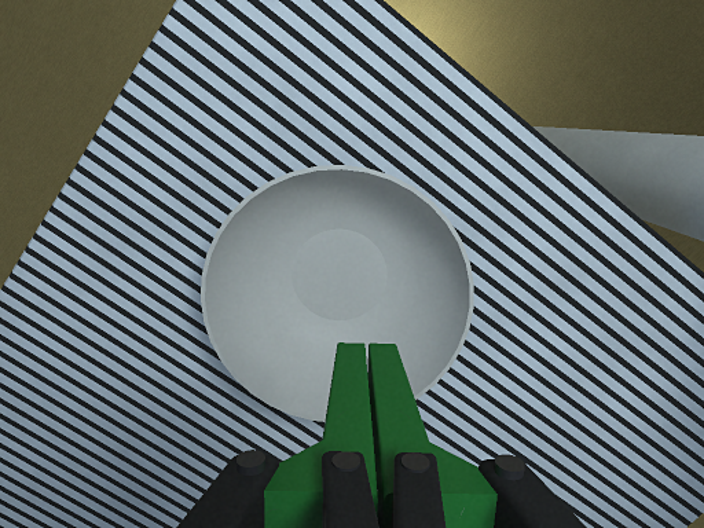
The bowl at pixel column 334, row 283 — depth, in cm?
around 42.6 cm
Determine the distance from point column 194, row 459 to the bowl at pixel column 334, row 283. (in cm)
around 21.6 cm
Give me the direct distance from point column 167, row 459 to point column 288, row 7. (in cm)
around 40.0 cm
